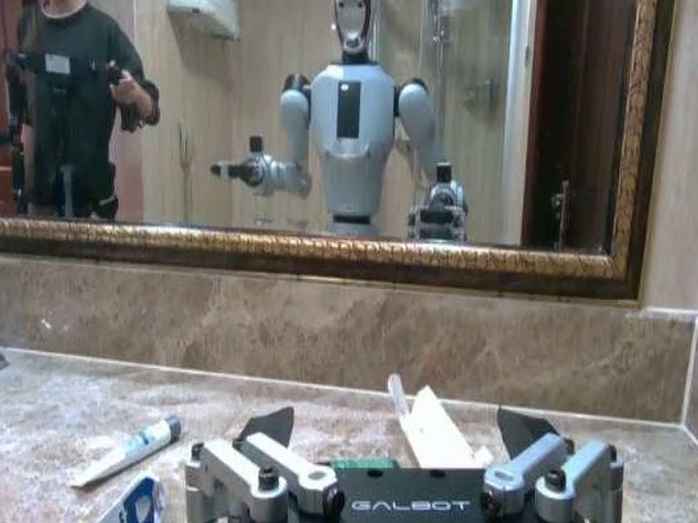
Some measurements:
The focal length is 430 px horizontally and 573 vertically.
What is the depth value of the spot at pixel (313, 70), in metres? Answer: ~2.64 metres
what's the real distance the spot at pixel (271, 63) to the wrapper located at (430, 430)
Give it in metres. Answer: ~2.79 metres
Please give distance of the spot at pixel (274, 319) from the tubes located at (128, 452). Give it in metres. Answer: ~0.25 metres
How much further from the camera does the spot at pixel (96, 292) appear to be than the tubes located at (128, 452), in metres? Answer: ~0.25 metres
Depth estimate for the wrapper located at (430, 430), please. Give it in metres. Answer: ~0.51 metres
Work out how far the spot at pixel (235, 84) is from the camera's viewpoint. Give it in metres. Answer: ~3.02 metres
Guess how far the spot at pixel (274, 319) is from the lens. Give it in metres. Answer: ~0.67 metres
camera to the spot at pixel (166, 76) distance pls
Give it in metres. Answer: ~2.50 metres
